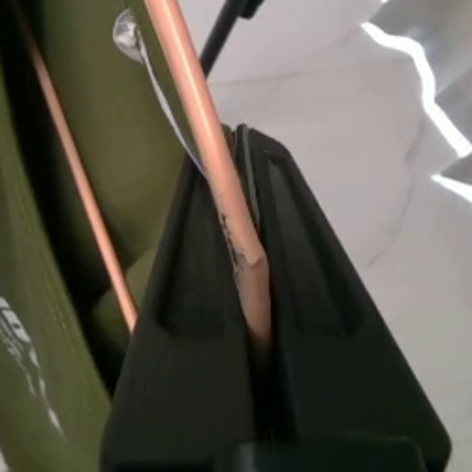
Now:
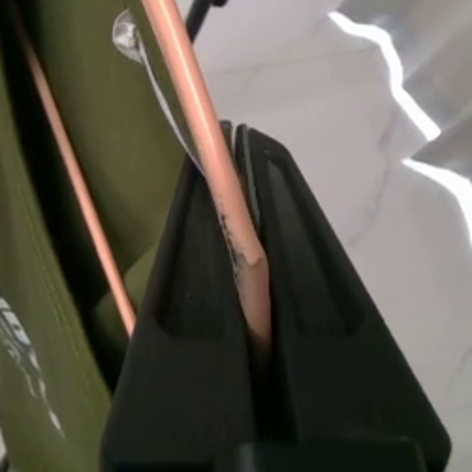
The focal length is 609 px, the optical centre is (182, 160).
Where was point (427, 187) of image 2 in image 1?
[456, 204]
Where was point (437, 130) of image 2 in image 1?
[469, 147]
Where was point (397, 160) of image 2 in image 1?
[425, 176]
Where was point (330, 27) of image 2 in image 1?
[361, 37]
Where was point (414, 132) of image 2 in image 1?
[444, 148]
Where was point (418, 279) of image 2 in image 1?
[442, 299]
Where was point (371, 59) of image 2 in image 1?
[403, 71]
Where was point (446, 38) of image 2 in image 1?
out of view
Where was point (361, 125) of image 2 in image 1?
[389, 138]
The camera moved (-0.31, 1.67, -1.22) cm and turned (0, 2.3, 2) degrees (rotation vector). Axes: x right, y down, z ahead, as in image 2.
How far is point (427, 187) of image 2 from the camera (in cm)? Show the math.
Match in image 1: (456, 204)
Lens distortion: small
Without the rotation = (456, 204) rotated by (0, -2.3, -2) degrees = (428, 194)
Parallax in y = 194 − 187 = 7 px, too small to triangulate
Estimated depth ≈ 133.5 cm
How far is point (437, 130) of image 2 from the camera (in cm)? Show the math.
Match in image 1: (469, 147)
Lens distortion: small
Without the rotation = (469, 147) rotated by (0, -2.3, -2) degrees = (439, 138)
Parallax in y = 138 − 130 = 8 px, too small to triangulate
Estimated depth ≈ 134.0 cm
